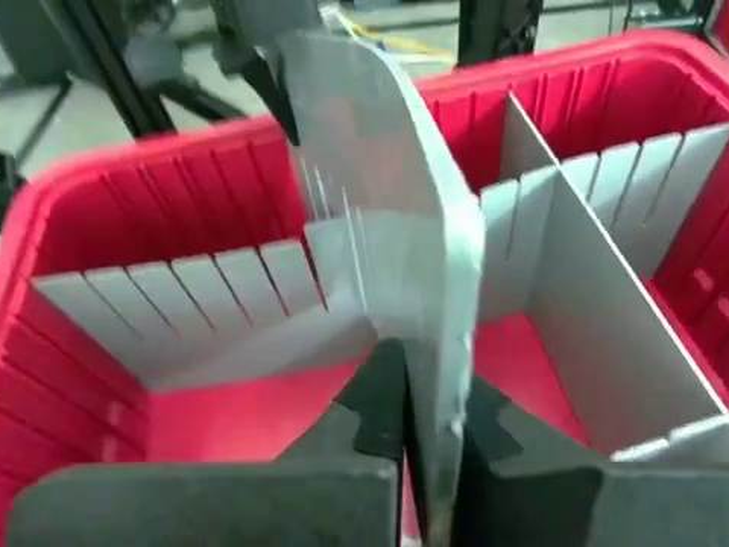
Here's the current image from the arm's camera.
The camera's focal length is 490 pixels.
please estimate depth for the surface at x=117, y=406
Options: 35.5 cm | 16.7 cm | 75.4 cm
35.5 cm

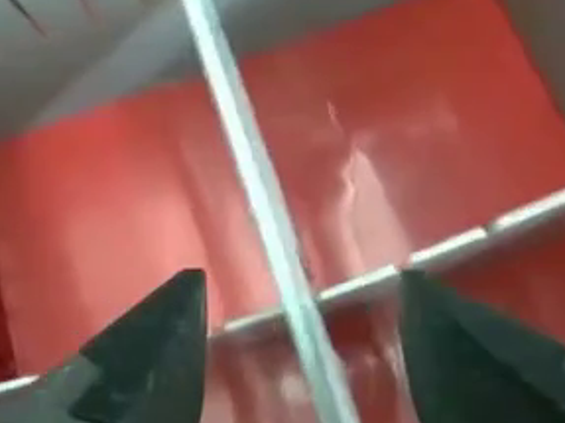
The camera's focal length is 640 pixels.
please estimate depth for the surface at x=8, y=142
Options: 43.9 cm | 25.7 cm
43.9 cm

